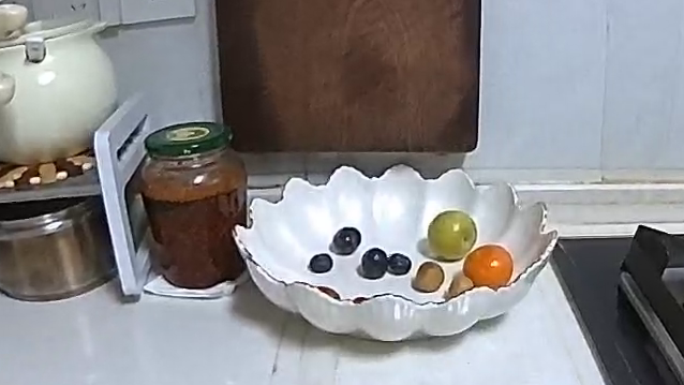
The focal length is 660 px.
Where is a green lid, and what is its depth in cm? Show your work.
Location: (189, 138)
Edge pixels: (145, 144), (231, 135)
Apparent size = √((231 - 145)² + (144 - 135)²) = 86 px
Physical size ≈ 7.9 cm
Distance = focal length × physical size / apparent size = 660 × 7.9 / 86 = 60.6 cm
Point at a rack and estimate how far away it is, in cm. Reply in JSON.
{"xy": [122, 197], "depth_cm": 57.2}
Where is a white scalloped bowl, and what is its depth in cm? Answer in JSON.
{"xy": [396, 315], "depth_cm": 47.0}
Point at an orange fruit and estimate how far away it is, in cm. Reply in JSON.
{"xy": [490, 264], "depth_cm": 56.5}
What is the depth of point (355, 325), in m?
0.494
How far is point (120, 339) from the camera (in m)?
0.556
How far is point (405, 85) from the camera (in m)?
0.658
